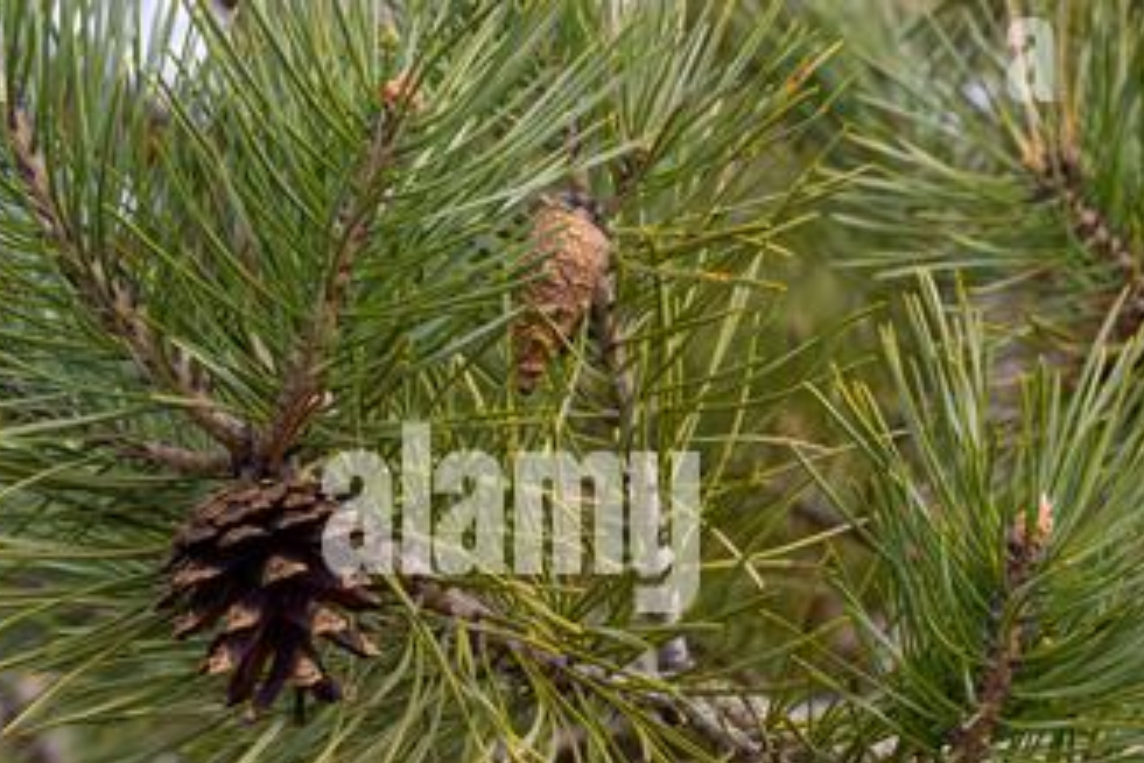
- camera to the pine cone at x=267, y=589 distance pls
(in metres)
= 0.606
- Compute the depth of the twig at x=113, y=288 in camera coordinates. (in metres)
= 0.613
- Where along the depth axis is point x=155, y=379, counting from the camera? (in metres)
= 0.619
